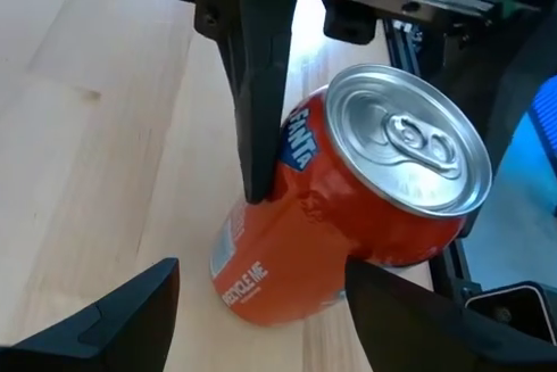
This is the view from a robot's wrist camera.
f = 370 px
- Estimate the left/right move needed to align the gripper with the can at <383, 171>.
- Roughly 31 millimetres to the right.
